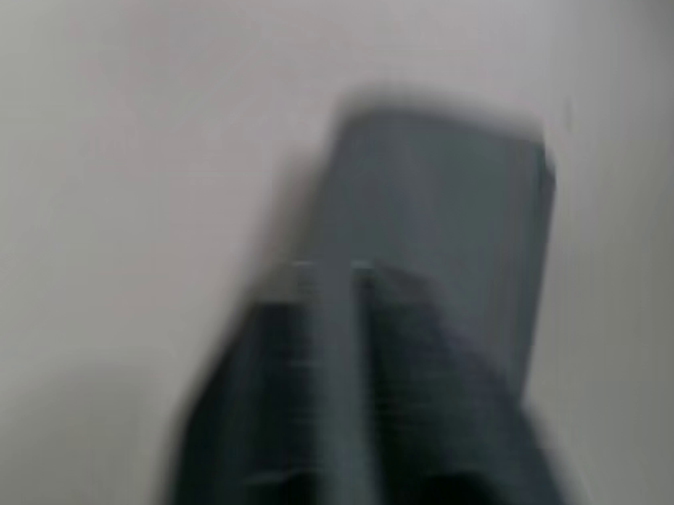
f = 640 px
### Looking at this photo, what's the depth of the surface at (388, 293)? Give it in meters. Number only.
0.080

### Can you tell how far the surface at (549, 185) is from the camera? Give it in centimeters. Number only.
18.9

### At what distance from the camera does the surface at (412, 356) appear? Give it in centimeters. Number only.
7.0

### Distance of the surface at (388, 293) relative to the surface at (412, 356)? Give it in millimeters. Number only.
12

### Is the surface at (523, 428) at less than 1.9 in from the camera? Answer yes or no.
No

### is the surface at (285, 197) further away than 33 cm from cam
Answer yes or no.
No

